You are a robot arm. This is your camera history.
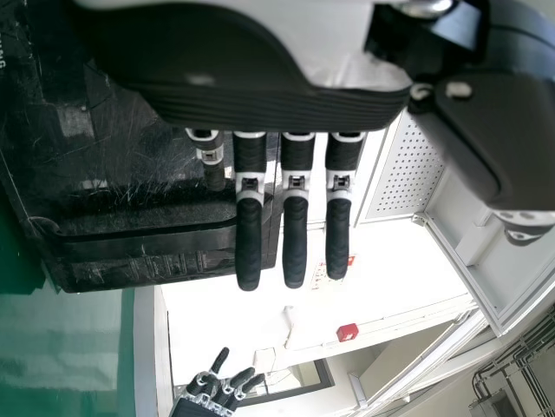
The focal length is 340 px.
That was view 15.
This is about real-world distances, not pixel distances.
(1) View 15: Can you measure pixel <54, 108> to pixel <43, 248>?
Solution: 15.7 cm
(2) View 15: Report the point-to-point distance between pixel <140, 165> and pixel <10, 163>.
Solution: 11.5 cm
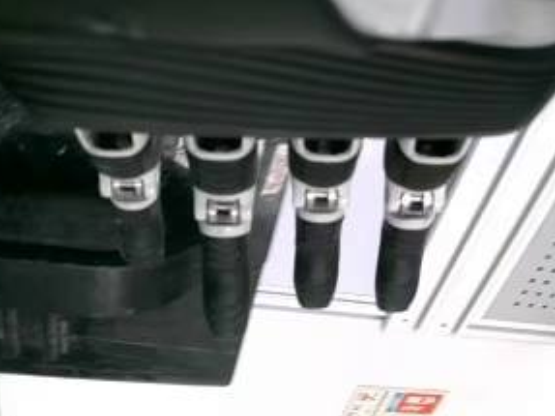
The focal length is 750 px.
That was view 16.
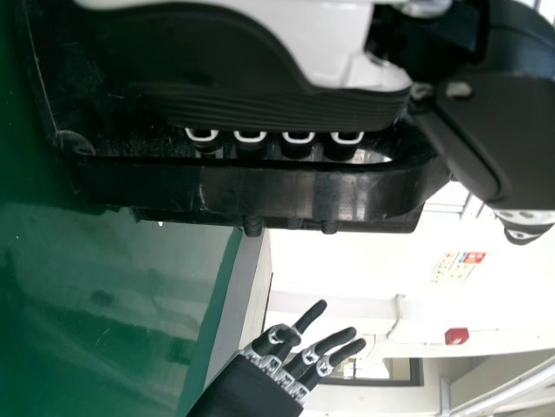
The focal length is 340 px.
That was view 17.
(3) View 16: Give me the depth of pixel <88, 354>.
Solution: 34.3 cm
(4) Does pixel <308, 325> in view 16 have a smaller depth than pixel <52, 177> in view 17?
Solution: No
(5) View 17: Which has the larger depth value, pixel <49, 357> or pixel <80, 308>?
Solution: Pixel <80, 308>
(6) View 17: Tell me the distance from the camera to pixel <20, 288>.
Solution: 17.3 cm
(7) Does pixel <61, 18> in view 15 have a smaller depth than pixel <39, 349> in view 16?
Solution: Yes
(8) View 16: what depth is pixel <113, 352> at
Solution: 34.1 cm
